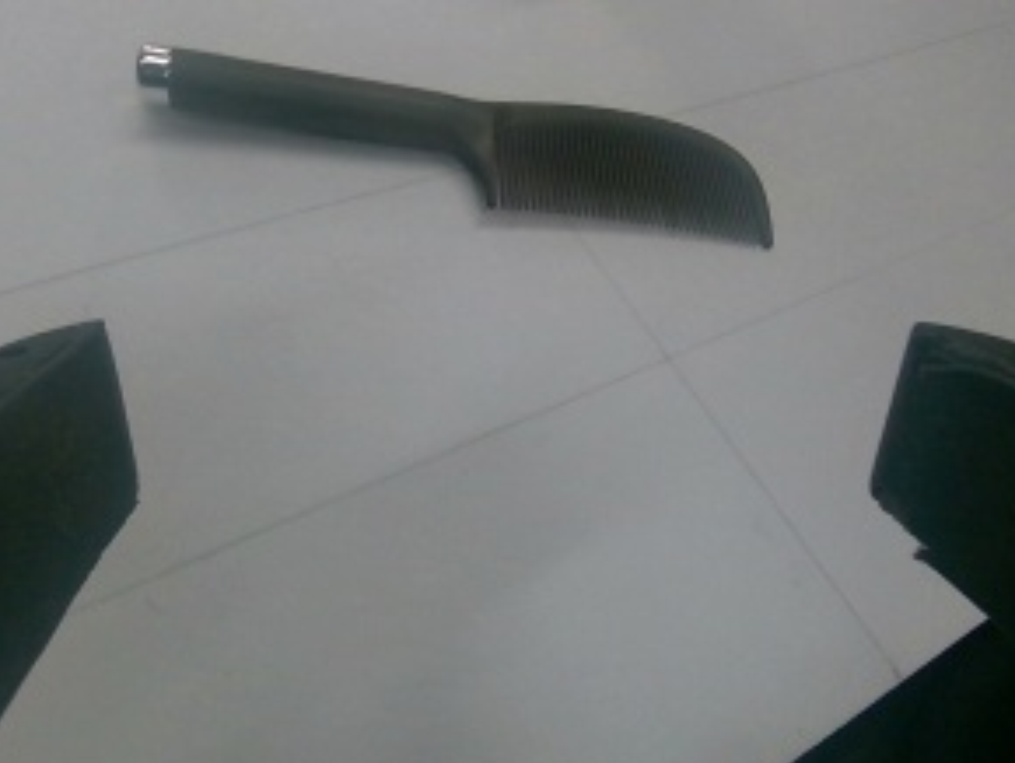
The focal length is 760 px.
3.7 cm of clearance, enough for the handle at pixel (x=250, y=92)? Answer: yes
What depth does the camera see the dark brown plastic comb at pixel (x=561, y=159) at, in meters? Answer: 0.260 m
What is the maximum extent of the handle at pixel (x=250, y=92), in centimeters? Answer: 11.3 cm
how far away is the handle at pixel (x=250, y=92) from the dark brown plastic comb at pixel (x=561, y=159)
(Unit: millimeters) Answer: 105 mm
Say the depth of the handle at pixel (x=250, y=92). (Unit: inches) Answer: 9.5 in
